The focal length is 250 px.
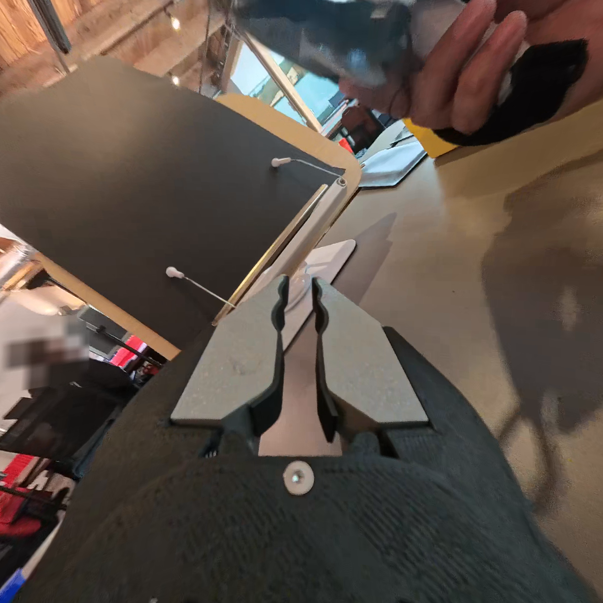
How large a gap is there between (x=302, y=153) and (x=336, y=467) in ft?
1.194

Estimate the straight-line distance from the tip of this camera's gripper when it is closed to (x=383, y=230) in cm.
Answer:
24.4

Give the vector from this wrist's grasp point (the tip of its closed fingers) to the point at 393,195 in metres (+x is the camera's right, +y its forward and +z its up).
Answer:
(0.147, 0.251, 0.155)

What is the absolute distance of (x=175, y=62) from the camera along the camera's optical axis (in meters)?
4.283

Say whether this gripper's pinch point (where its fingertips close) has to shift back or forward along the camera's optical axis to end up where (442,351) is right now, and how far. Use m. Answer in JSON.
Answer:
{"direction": "forward", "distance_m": 0.021}

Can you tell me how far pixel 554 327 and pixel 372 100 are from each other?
0.172 m

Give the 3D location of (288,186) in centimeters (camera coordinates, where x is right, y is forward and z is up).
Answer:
(-1.6, 31.1, 14.2)

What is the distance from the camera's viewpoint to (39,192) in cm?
28.6

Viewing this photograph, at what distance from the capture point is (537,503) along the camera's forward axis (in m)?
0.102

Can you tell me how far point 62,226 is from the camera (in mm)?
269

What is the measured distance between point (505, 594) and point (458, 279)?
0.202 meters

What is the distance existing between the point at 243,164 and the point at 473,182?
0.267 metres

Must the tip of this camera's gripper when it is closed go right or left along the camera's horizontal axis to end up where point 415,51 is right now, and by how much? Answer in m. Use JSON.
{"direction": "right", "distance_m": 0.064}

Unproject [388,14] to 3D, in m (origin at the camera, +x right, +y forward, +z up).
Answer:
(0.039, 0.112, 0.127)

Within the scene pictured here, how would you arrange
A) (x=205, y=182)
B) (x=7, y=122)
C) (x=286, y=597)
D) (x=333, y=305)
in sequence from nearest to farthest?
(x=286, y=597) → (x=333, y=305) → (x=205, y=182) → (x=7, y=122)

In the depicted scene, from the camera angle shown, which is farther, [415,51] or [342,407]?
[415,51]

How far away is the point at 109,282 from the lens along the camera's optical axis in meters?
0.252

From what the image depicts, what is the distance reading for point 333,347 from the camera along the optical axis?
85 millimetres

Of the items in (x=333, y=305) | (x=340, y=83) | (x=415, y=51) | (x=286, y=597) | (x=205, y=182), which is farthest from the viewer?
(x=205, y=182)

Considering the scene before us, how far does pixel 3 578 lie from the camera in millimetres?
1487

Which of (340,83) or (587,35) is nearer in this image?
(587,35)

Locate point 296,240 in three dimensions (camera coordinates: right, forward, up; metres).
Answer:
(-0.005, 0.266, 0.064)

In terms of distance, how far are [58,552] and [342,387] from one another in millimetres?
63

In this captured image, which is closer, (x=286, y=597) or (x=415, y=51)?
(x=286, y=597)

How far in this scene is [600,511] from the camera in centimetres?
9.1

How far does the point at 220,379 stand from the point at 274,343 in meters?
0.022

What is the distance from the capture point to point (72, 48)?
287.1 centimetres
